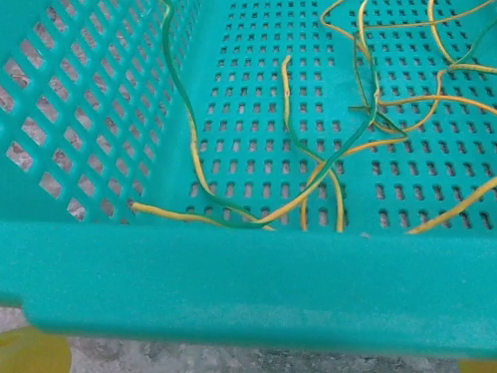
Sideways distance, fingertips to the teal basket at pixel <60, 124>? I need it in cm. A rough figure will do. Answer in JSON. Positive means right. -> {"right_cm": -7}
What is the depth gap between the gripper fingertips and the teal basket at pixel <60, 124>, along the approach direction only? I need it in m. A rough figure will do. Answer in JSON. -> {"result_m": 0.06}
